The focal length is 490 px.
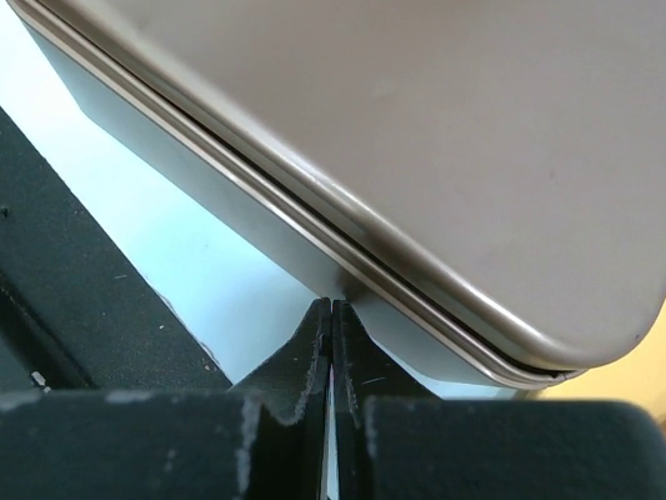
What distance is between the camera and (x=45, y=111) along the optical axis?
0.17 meters

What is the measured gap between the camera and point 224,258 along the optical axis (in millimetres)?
164

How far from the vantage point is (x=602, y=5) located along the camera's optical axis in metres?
0.13

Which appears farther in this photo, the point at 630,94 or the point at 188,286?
the point at 188,286

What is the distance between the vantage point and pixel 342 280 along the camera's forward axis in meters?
0.13

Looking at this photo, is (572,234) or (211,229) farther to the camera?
(211,229)

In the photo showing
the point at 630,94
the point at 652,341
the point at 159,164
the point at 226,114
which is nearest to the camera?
the point at 226,114

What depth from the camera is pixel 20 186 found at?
0.17 m

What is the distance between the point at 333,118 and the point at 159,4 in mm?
45

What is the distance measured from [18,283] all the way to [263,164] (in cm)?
10.7

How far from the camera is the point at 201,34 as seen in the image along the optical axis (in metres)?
0.10

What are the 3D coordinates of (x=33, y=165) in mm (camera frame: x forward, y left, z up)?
(168, 104, 29)

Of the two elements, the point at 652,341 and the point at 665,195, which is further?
the point at 652,341

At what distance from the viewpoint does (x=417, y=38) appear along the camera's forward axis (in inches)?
4.56

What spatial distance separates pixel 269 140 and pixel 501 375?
0.251 feet

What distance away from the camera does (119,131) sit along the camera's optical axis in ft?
0.51

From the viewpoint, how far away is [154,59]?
0.10m

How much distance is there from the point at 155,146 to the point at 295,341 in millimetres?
71

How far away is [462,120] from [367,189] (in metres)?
0.03

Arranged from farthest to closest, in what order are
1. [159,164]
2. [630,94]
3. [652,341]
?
[652,341] > [159,164] > [630,94]

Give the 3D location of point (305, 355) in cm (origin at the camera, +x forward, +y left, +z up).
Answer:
(10.0, 0.6, -2.2)

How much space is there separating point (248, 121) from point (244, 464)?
0.08 meters

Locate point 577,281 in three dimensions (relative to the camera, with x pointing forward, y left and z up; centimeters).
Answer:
(10.4, -5.2, -0.7)
